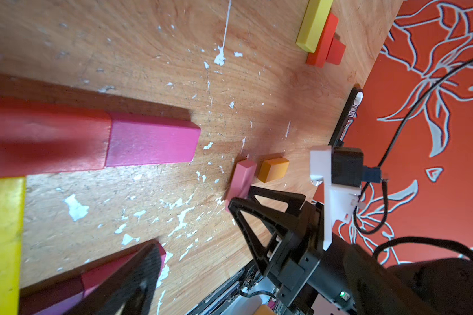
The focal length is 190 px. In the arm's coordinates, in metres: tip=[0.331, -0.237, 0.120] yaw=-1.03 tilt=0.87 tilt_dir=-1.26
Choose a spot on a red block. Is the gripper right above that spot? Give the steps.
Red block: at (34, 137)
Going straight down, the gripper lands at: (154, 161)
Offset right in the picture: about -0.045 m
Offset up in the picture: about 0.051 m
Picture right, in the arm's axes = (cos(yaw), sin(yaw)) = (cos(-1.03), sin(-1.03)) = (0.515, -0.857)
Picture up, in the arm's axes = (-sin(yaw), cos(yaw)) = (0.857, 0.515)
Move = offset right * picture right + offset up * picture up = -0.045 * (0.515, -0.857) + 0.051 * (0.857, 0.515) = (0.021, 0.065) m
Goal = tip + move = (0.331, -0.237) + (0.021, 0.065) = (0.352, -0.172) m
Length of the move = sqrt(0.021^2 + 0.065^2) = 0.068 m
Lined up (within 0.02 m)? 0.068 >= 0.02, so no
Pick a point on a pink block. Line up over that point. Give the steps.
Pink block: at (147, 140)
Going straight down, the gripper lands at: (154, 161)
Offset right in the picture: about -0.003 m
Offset up in the picture: about 0.028 m
Picture right, in the arm's axes = (cos(yaw), sin(yaw)) = (cos(-1.03), sin(-1.03)) = (0.515, -0.857)
Picture up, in the arm's axes = (-sin(yaw), cos(yaw)) = (0.857, 0.515)
Move = offset right * picture right + offset up * picture up = -0.003 * (0.515, -0.857) + 0.028 * (0.857, 0.515) = (0.022, 0.017) m
Goal = tip + move = (0.331, -0.237) + (0.022, 0.017) = (0.353, -0.220) m
Length of the move = sqrt(0.022^2 + 0.017^2) = 0.028 m
Lined up already (within 0.02 m)? 0.028 >= 0.02, so no
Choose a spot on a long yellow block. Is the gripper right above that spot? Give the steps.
Long yellow block: at (315, 27)
Going straight down, the gripper lands at: (154, 161)
Offset right in the picture: about 0.200 m
Offset up in the picture: about 0.067 m
Picture right, in the arm's axes = (cos(yaw), sin(yaw)) = (cos(-1.03), sin(-1.03)) = (0.515, -0.857)
Picture up, in the arm's axes = (-sin(yaw), cos(yaw)) = (0.857, 0.515)
Move = offset right * picture right + offset up * picture up = 0.200 * (0.515, -0.857) + 0.067 * (0.857, 0.515) = (0.160, -0.137) m
Goal = tip + move = (0.331, -0.237) + (0.160, -0.137) = (0.491, -0.374) m
Length of the move = sqrt(0.160^2 + (-0.137)^2) = 0.211 m
Lined up (within 0.02 m)? 0.211 >= 0.02, so no
